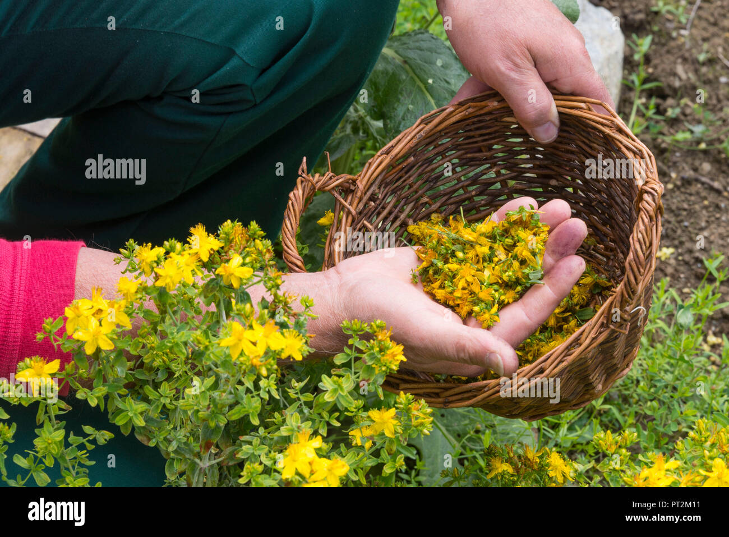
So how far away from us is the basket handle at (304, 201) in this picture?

70.1 cm

